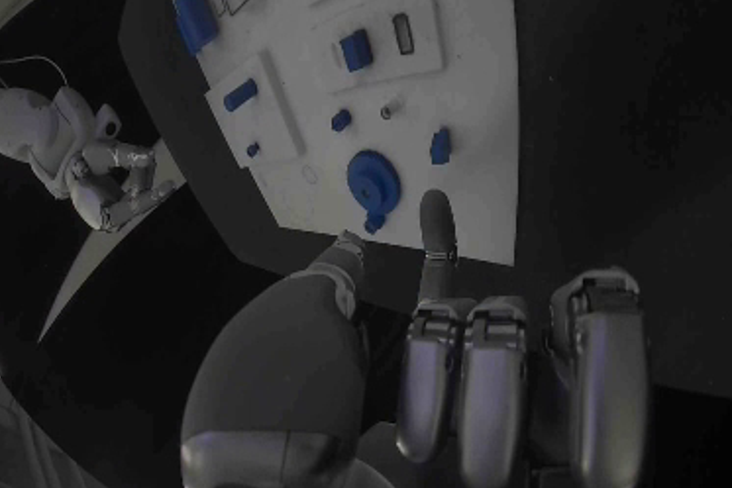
**How wide must the gripper open to fit around the knob at pixel (x=369, y=177)? (in m)**
0.049

**Which of these is closer to the viewer: the knob at pixel (x=369, y=177) or the board at pixel (x=464, y=0)?**
board

**how far apart the knob at pixel (x=369, y=177) and the board at pixel (x=464, y=0)
(in m)**
0.153

